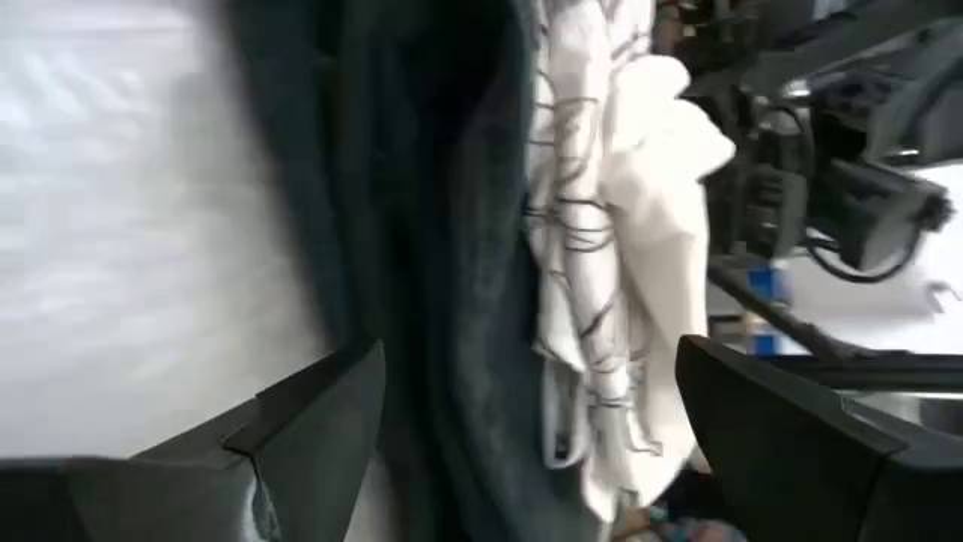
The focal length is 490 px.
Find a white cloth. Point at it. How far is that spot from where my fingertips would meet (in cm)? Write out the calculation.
Where the fingertips would meet: at (531, 361), depth ≈ 11.0 cm
White cloth: at (626, 143), depth ≈ 17.9 cm
Forward = object depth - fingertip depth = 17.9 - 11.0 = 6.9 cm
Right of the fingertips ≈ 4.2 cm
Down from the fingertips ≈ -6.8 cm
Total distance = √(forward² + right² + down²) = √(6.9² + 4.2² + (-6.8)²) = 10.6 cm
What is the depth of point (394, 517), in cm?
21.1
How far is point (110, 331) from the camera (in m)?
0.119
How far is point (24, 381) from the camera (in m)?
0.104
